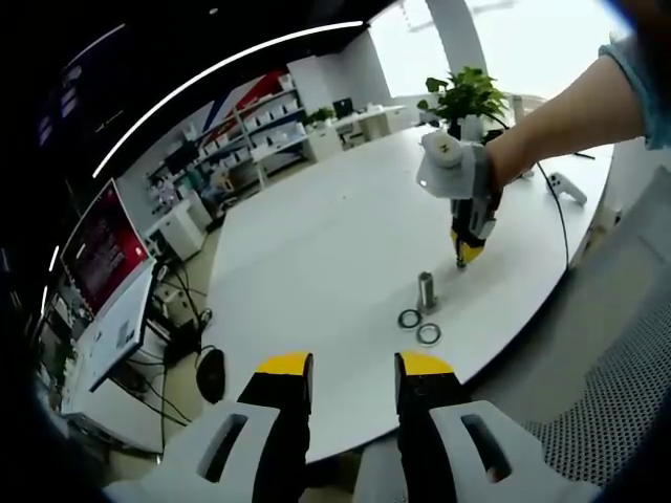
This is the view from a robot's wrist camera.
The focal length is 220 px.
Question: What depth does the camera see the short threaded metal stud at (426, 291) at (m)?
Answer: Seen from the camera, the short threaded metal stud at (426, 291) lies at a depth of 0.289 m.

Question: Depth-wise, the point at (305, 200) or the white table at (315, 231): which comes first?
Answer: Between the white table at (315, 231) and the point at (305, 200), the nearer to the camera turns out to be the white table at (315, 231).

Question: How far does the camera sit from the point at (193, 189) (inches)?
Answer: The depth of the point at (193, 189) is 126.4 in.

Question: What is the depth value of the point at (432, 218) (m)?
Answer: From where the picture was taken, the point at (432, 218) is about 0.476 m away.

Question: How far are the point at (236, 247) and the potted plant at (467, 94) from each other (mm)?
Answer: The segment joining the point at (236, 247) and the potted plant at (467, 94) has a length of 1081 mm.

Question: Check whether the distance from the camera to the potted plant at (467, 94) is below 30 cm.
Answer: No.

